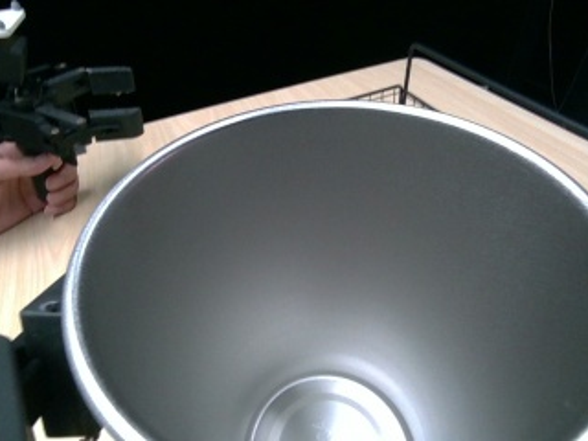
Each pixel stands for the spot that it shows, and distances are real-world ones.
Distance of point (221,149) relative to point (533,346)? Roughly is fine.
=> 3 inches.
Distance of point (226,313) relative to point (311,133)? Roughly is fine.
=> 2 inches.
Distance of point (168,173) relative to point (278,190)? Roughly is fine.
=> 1 inch.
Point (533,346) — depth? Roughly is fine.
=> 3 inches.
whether point (168,173) is farther from the viewer than point (226,313)
Return a boolean.
=> False
What depth would a depth sensor at the camera report for point (278,190)? Roughly is fine.
=> 4 inches.
Point (221,149) — depth? Roughly is fine.
=> 3 inches.
